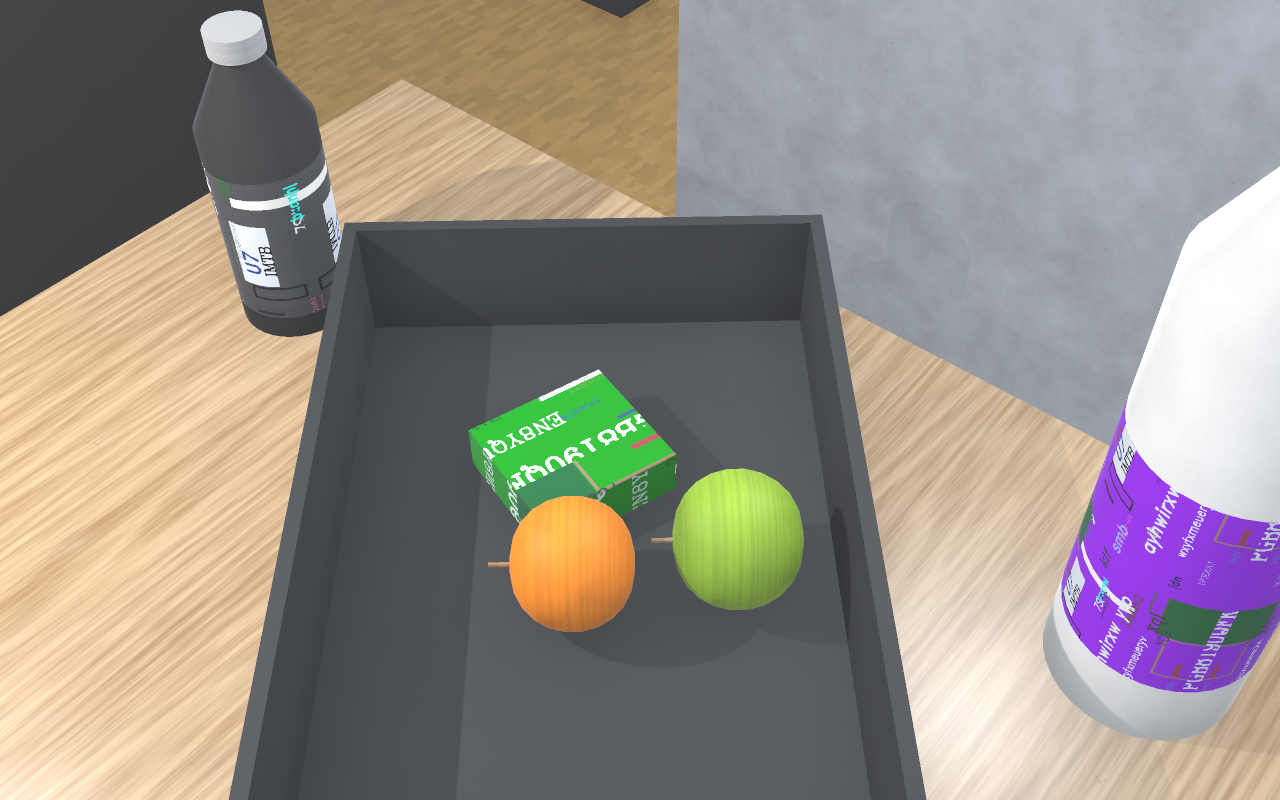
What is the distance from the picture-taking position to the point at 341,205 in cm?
87.6

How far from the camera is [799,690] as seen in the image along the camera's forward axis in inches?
24.63

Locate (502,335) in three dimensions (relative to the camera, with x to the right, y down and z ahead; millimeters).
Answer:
(-79, -37, 788)

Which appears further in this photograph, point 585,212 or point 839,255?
point 839,255

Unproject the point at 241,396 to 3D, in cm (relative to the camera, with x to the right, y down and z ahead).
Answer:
(-22.1, -0.2, 76.0)

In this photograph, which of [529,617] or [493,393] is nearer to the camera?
[529,617]

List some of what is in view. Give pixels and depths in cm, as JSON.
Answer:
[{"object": "box", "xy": [574, 450], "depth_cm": 69.0}]

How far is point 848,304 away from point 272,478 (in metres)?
0.716

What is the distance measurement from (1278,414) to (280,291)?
0.520 meters

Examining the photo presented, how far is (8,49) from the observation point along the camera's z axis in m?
0.915

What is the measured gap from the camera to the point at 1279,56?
896mm

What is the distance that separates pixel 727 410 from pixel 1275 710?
30.3 centimetres

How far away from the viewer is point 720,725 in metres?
0.613

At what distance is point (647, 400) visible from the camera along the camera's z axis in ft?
2.467

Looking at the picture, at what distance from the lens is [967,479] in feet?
2.349

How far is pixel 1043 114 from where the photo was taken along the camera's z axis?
1040 mm

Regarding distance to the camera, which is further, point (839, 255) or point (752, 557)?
point (839, 255)

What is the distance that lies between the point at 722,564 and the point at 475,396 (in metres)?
0.204
